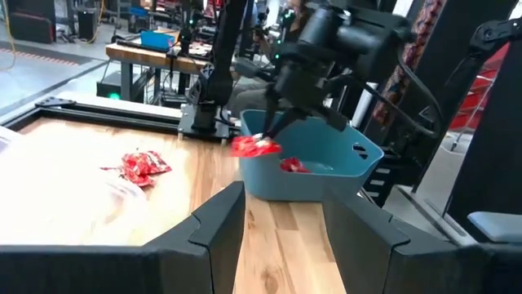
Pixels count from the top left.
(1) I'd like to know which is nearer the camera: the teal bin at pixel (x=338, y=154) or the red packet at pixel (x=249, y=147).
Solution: The red packet.
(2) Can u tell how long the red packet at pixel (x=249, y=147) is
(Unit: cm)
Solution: 7.5 cm.
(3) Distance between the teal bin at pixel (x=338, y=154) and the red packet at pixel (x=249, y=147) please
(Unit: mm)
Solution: 272 mm.
